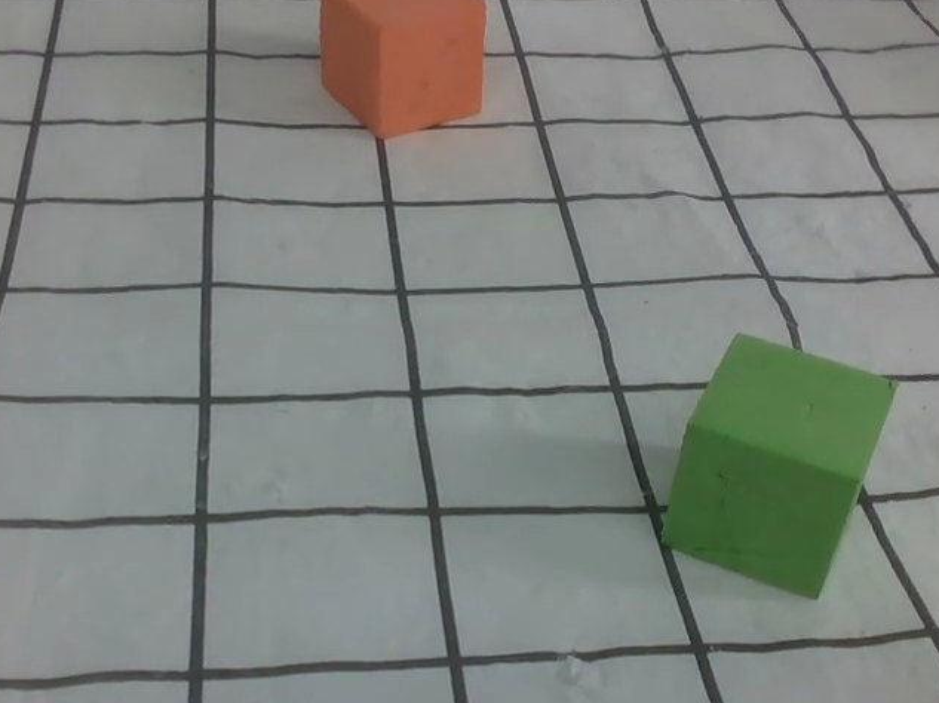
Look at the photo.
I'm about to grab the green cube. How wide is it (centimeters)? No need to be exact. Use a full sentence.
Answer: The green cube measures 4 centimeters across.
